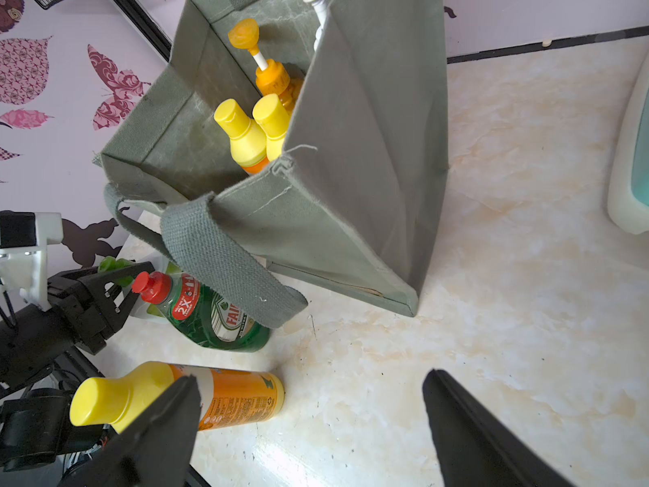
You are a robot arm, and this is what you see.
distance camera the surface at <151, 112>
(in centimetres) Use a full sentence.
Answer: The surface at <151, 112> sits 24.0 centimetres from the camera.
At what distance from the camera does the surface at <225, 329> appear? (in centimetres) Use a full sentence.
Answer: The surface at <225, 329> is at a depth of 34.7 centimetres.
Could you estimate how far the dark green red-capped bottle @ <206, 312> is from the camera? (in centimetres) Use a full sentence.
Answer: Looking through the camera, the dark green red-capped bottle @ <206, 312> is about 32.0 centimetres away.
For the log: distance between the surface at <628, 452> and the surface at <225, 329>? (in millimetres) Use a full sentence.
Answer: The vector from the surface at <628, 452> to the surface at <225, 329> has a length of 402 millimetres.
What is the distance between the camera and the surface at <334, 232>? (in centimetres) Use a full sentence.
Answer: Seen from the camera, the surface at <334, 232> lies at a depth of 18.4 centimetres.
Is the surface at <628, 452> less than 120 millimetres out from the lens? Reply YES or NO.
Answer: NO.
